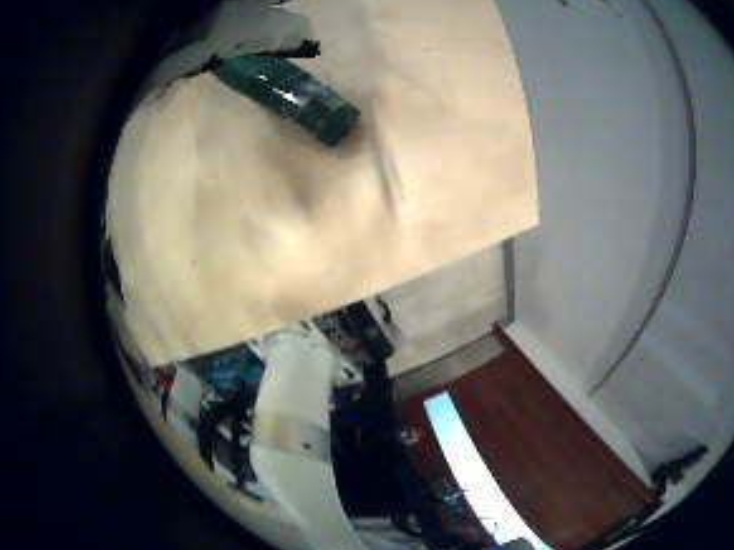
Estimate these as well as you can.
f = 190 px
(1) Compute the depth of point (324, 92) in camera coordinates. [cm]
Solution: Point (324, 92) has a depth from the camera of 10.1 cm.
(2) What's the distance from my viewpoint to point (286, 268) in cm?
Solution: Along the camera's viewing axis, point (286, 268) is 18.8 cm out.
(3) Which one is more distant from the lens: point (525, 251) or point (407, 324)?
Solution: As for point (525, 251) and point (407, 324), the farther away is point (407, 324).
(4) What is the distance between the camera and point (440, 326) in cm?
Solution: Along the camera's viewing axis, point (440, 326) is 123.3 cm out.
